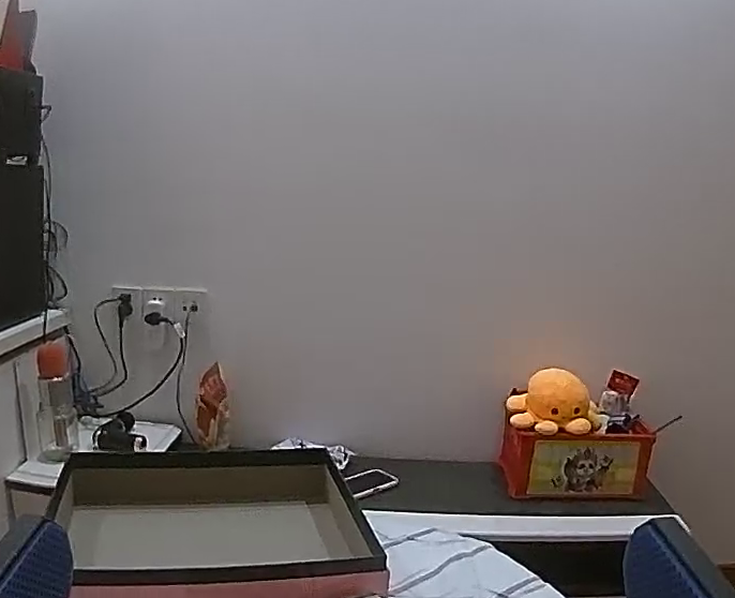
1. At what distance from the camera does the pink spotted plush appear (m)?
I can't spot any pink spotted plush.
2. Find the real distance, not the image one, between the spot at 673,21 and the spot at 15,8. Report lengths in m.
1.51 m
3. Compute the depth of the orange plush in camera coordinates. Report lengths in m.
1.32 m.
